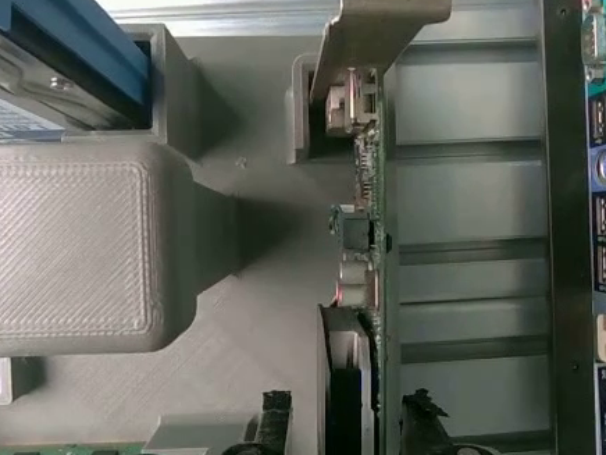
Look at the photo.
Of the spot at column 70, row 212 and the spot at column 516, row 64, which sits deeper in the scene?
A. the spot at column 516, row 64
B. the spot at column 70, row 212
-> A
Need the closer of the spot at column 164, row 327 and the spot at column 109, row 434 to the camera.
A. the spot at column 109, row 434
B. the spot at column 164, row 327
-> B
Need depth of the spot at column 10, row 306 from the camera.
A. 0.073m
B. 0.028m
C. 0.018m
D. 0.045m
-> A
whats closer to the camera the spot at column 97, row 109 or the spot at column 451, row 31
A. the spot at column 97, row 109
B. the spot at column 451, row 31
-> A
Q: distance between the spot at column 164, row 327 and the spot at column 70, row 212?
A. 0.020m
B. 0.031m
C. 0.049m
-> A
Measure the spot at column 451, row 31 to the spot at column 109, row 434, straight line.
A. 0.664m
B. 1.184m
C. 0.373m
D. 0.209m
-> D
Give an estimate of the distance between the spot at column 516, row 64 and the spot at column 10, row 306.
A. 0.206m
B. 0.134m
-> A
